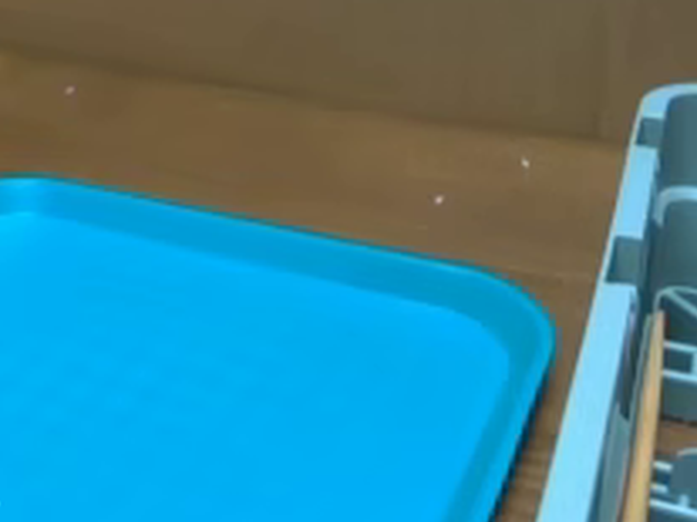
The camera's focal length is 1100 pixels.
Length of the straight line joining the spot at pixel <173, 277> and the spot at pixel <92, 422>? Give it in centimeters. about 10.4 cm
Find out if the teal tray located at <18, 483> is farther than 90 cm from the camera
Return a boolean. false
